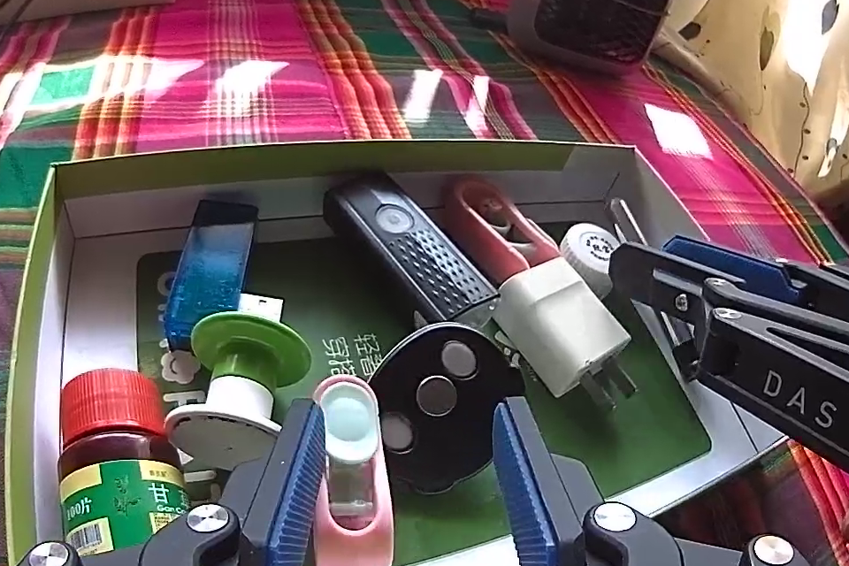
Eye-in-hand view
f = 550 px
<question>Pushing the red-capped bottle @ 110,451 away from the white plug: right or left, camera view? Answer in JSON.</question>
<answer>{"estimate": "left"}</answer>
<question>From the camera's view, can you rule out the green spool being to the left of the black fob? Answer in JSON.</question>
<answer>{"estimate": "no"}</answer>
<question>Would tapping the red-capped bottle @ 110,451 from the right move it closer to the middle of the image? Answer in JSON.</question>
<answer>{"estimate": "no"}</answer>
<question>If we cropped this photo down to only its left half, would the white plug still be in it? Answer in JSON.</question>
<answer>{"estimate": "no"}</answer>
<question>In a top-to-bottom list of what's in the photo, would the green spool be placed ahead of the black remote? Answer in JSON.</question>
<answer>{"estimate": "no"}</answer>
